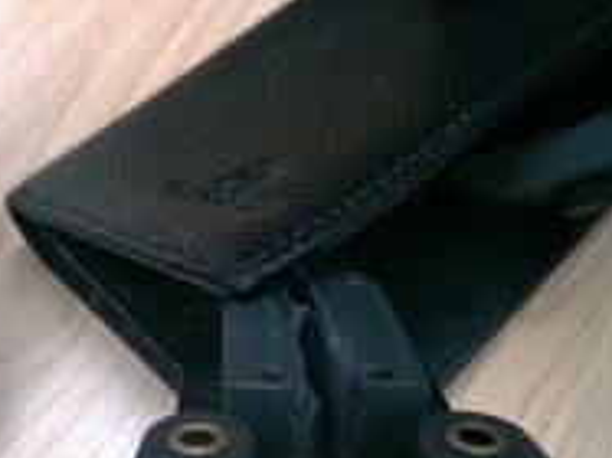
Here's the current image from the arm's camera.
(1) Determine the distance from the case at (348, 139) to the spot at pixel (571, 328).
Solution: 8.0 centimetres
(2) For this image, is the camera closer to the spot at pixel (122, 142) or not, when compared with the case at (348, 139)? Reply YES or NO.
Solution: NO
(3) How much distance separates the camera from the spot at pixel (433, 453)?
Solution: 6.9 centimetres
(4) Length of the straight line joining the spot at pixel (21, 53) and the spot at pixel (433, 453)?
Solution: 17.2 centimetres
(5) Find the real distance, not the image one, between the spot at pixel (443, 312) and the spot at pixel (122, 142).
Solution: 8.2 centimetres
(6) camera to the spot at pixel (443, 312) distance pls
Solution: 16.4 centimetres
(7) which is nearer, the spot at pixel (21, 53) or the spot at pixel (522, 351)
Solution: the spot at pixel (522, 351)
